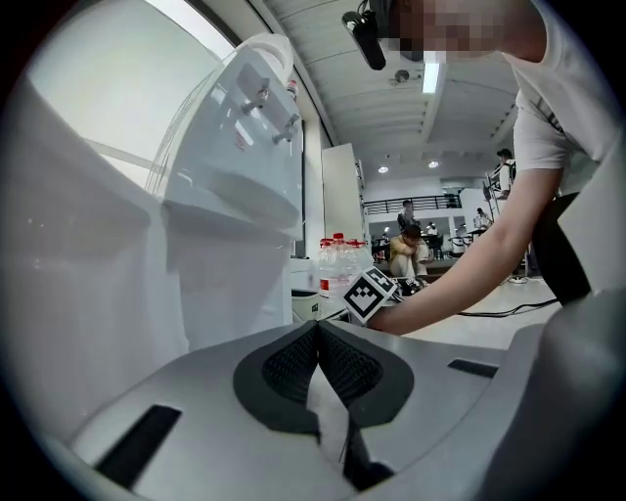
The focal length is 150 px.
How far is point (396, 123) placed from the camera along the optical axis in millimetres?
1894

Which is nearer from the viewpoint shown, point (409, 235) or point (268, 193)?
point (268, 193)

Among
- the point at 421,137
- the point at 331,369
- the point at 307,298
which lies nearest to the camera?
the point at 331,369

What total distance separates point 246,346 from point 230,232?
0.182 m

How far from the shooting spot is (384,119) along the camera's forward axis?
6.134 ft

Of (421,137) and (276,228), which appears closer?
(276,228)

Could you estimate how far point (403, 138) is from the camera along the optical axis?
217.1 cm

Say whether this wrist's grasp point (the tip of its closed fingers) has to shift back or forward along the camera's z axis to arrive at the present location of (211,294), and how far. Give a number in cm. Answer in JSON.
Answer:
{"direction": "forward", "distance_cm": 7.8}

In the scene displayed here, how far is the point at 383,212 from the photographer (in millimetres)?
6194

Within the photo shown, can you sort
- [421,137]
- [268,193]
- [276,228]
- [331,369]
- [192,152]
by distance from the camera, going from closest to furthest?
[331,369]
[192,152]
[268,193]
[276,228]
[421,137]

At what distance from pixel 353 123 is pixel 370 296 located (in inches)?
116.99

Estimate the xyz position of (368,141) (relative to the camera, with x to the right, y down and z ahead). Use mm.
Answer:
(1043, -2108, 2427)

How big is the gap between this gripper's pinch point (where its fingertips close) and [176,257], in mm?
174

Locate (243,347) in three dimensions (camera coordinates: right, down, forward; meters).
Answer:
(-0.039, 0.054, 0.067)

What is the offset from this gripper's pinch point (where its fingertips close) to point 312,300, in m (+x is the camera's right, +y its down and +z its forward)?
(-0.018, 0.174, 0.520)

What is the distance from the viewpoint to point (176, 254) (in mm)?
134

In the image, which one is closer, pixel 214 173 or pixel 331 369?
pixel 331 369

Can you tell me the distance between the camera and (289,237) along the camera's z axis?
31.9cm

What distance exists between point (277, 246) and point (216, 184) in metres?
0.195

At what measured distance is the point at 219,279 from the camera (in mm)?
200

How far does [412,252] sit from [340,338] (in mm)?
1829

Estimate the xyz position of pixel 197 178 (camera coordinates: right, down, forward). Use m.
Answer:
(-0.130, -0.078, 0.130)

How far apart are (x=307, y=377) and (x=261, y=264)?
0.776 ft

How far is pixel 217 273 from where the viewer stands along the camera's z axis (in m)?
0.197

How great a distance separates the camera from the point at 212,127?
141 millimetres

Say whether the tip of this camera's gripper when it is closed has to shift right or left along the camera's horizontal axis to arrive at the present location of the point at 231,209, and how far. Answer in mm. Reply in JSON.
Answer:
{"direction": "left", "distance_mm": 115}

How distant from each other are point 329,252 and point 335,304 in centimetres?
29.8
